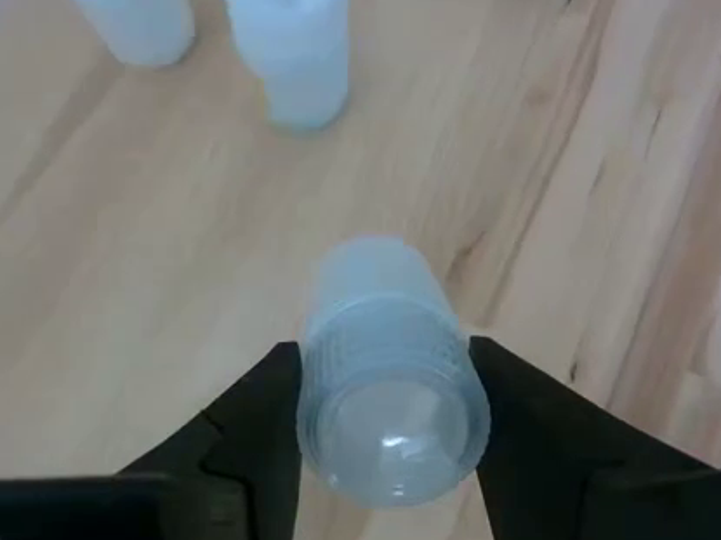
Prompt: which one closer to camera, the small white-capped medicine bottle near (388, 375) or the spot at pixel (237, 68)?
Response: the small white-capped medicine bottle near (388, 375)

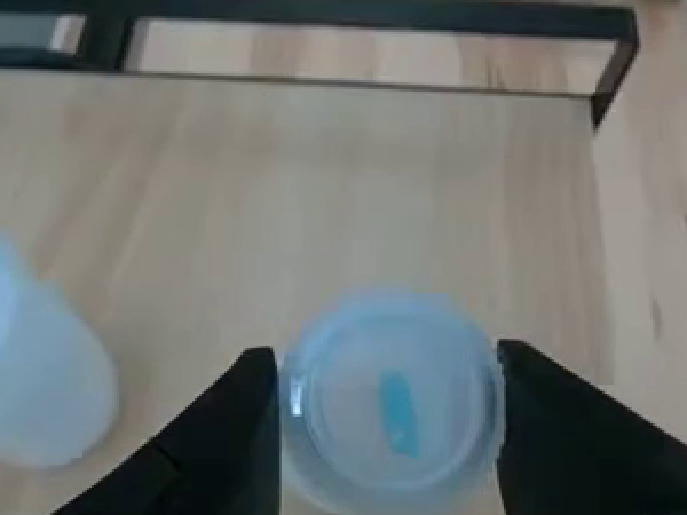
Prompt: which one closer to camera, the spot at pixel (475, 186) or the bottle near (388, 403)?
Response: the bottle near (388, 403)

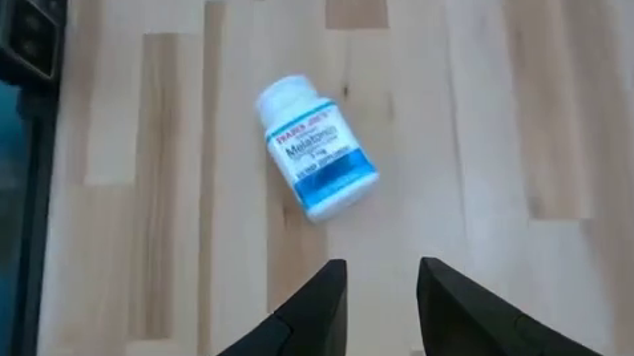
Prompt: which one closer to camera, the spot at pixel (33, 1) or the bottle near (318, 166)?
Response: the bottle near (318, 166)

